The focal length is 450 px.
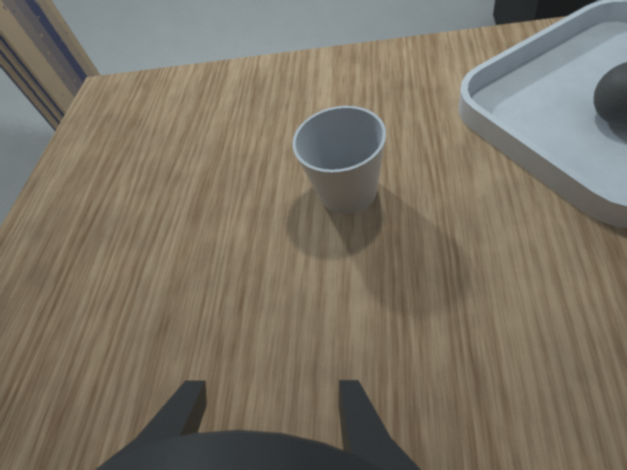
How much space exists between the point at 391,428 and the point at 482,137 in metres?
0.33

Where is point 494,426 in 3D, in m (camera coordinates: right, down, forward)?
(0.134, 0.143, 0.332)

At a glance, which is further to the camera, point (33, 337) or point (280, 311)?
point (33, 337)

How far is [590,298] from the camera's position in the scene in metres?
0.37

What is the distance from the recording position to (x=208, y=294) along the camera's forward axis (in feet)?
1.46

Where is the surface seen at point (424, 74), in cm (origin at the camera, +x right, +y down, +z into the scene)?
(14.4, -20.8, 57.8)

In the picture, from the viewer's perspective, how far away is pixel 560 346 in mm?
356

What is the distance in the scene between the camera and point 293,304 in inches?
16.57

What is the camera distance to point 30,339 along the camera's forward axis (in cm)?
45.2

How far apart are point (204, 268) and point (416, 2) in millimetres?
2324

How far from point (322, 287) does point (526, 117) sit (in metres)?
0.30

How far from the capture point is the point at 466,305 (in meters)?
0.39

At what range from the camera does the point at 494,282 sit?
39.7cm

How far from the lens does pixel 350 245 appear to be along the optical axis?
44.7 cm

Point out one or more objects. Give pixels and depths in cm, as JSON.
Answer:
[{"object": "cup", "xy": [342, 149], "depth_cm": 48.2}, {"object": "tray", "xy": [558, 108], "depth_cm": 49.8}]

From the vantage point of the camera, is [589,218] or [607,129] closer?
[589,218]

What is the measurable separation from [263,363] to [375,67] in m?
0.42

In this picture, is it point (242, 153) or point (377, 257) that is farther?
point (242, 153)
